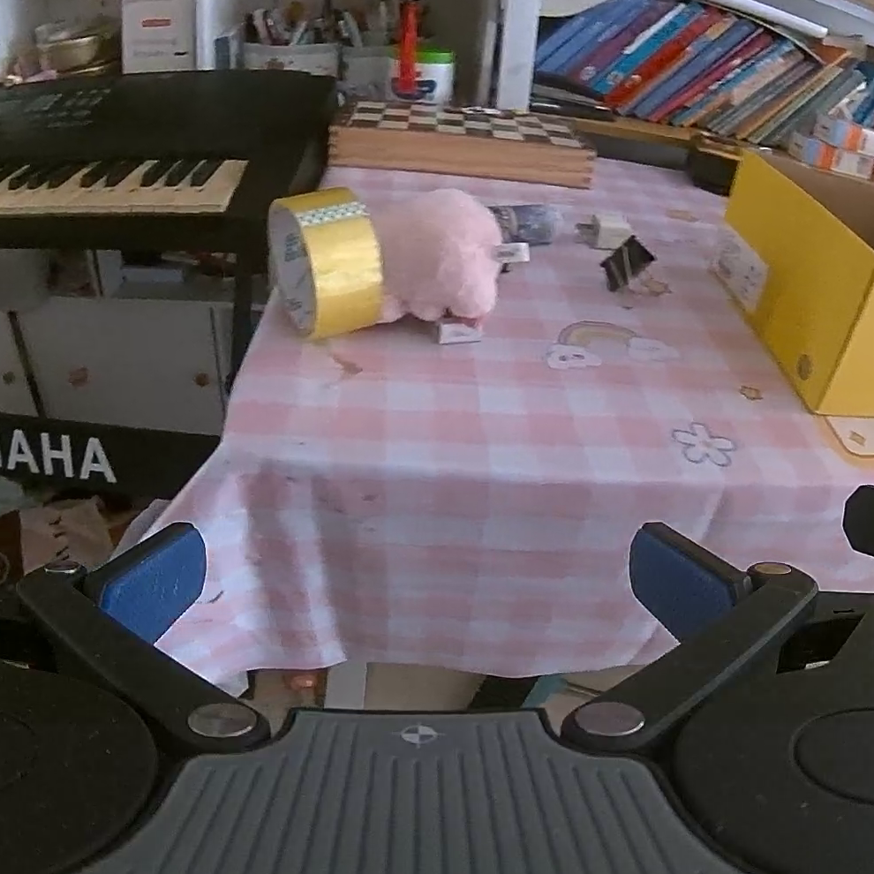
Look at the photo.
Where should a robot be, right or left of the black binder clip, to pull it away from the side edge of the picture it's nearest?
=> Left.
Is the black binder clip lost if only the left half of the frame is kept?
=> Yes.
